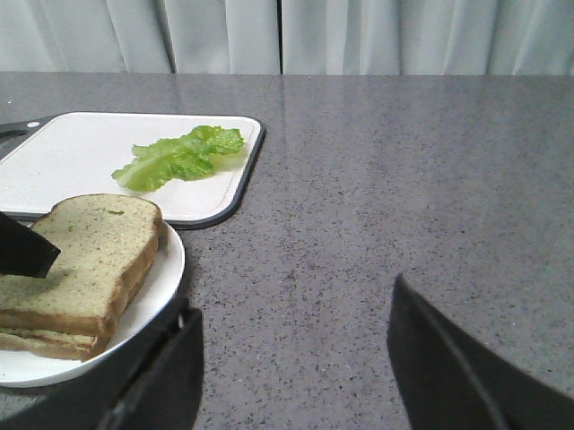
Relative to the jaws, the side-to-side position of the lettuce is 12.2 centimetres to the left.
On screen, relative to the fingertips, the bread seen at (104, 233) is higher.
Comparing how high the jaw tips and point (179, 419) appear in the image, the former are higher.
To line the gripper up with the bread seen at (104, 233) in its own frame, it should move 15.3 centimetres to the left and 8.0 centimetres down.
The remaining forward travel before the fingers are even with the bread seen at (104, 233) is 23.7 centimetres.
